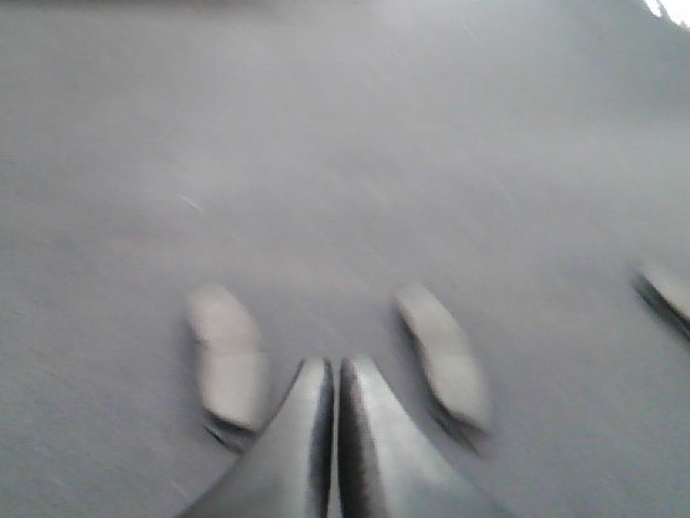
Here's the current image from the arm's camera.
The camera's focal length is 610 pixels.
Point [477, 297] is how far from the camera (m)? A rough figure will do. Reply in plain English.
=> 0.43 m or so.
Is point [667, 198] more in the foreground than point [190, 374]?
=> no
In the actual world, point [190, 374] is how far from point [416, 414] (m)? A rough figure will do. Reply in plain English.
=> Approximately 0.13 m.
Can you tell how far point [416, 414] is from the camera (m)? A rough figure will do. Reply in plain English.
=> Close to 0.36 m.
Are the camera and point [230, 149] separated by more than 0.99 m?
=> no
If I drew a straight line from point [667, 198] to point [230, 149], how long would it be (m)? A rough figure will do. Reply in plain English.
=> 0.41 m or so.
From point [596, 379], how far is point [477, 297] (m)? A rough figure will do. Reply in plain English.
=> That's roughly 0.09 m.
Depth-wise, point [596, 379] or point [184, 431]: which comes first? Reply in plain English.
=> Looks like point [184, 431].
